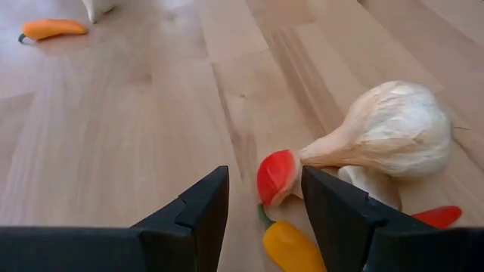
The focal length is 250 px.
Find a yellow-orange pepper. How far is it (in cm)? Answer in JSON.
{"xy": [291, 245], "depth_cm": 10.3}
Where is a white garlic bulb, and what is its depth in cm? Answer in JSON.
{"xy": [393, 140], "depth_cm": 9.9}
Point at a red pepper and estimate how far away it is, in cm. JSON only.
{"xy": [440, 217], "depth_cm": 10.6}
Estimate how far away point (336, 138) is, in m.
0.12
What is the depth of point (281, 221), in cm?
11.9
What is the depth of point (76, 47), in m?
0.22
